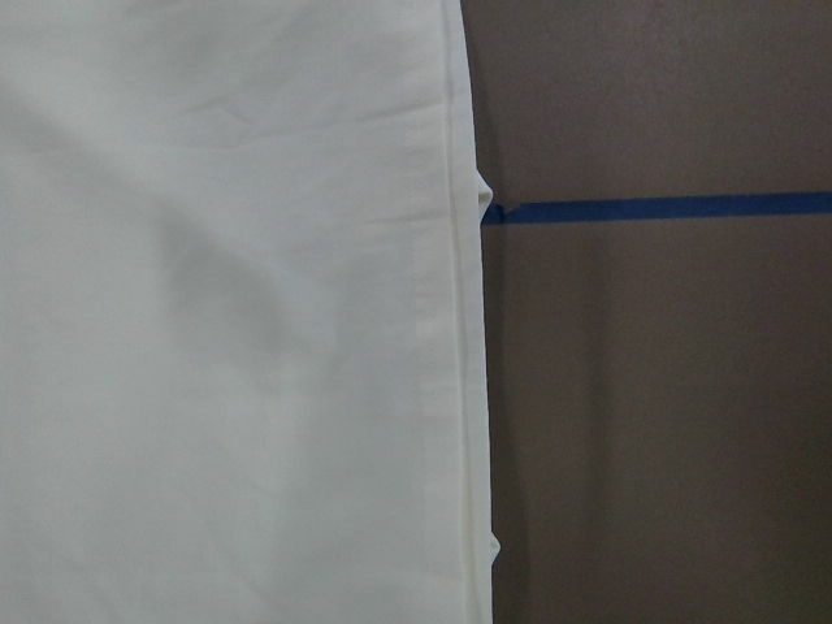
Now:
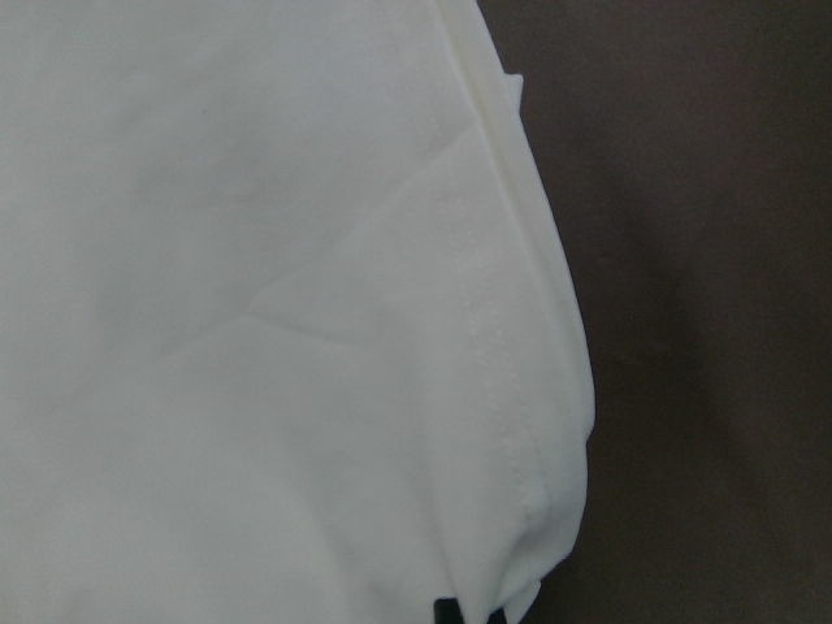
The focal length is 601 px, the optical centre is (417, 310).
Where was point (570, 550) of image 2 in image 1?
out of view
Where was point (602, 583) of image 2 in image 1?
out of view
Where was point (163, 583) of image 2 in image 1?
out of view
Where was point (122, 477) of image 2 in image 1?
out of view
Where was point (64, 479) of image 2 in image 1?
out of view
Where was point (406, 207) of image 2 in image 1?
[400, 596]
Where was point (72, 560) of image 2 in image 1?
out of view
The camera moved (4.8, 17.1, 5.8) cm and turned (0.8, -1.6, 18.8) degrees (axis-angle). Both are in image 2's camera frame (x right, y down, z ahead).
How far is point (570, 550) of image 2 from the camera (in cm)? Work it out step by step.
Match in image 1: out of view, so can't triangulate
Estimated depth ~ 20.5 cm
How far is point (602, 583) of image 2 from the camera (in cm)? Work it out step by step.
Match in image 1: out of view, so can't triangulate
Estimated depth ~ 20.9 cm
